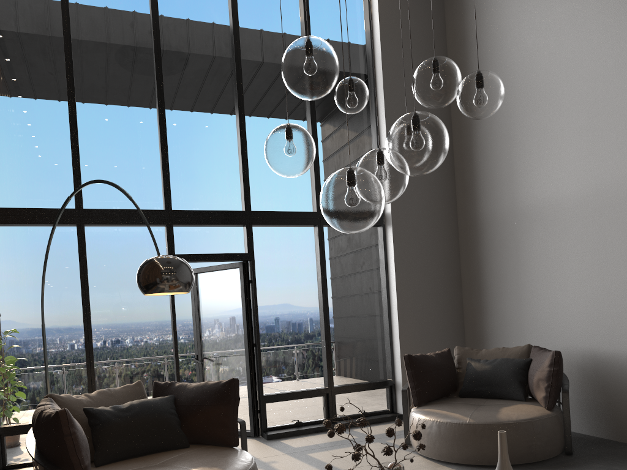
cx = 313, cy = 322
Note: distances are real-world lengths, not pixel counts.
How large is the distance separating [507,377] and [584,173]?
2.04 m

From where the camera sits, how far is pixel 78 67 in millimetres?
5385

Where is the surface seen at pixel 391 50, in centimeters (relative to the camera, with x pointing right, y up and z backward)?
(94, 326, -643)

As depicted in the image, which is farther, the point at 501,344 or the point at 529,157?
the point at 501,344

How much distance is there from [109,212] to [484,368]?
13.1 feet

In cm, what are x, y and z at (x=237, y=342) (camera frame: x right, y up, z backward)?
(-87, -23, -611)

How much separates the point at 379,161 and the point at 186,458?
2.39 meters

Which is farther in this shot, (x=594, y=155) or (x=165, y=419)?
(x=594, y=155)

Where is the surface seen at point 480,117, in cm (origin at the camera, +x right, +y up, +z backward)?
(68, 83, -216)

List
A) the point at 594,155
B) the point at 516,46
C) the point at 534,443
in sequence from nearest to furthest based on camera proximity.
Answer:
1. the point at 534,443
2. the point at 594,155
3. the point at 516,46

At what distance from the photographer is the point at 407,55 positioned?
6514 millimetres

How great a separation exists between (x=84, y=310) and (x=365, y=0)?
497cm

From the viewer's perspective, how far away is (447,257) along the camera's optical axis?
6.69m

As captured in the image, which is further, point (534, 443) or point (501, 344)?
point (501, 344)

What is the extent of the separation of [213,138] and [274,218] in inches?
43.1

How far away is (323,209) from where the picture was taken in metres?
1.92

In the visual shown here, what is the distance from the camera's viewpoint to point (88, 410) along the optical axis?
145 inches

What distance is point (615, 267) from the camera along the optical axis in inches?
188

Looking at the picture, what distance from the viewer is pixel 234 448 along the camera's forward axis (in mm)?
3903

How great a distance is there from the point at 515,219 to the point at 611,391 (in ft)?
6.77

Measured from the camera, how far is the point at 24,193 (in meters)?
5.19

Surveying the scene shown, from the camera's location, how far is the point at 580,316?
16.9ft

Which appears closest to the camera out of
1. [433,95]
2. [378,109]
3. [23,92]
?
[433,95]
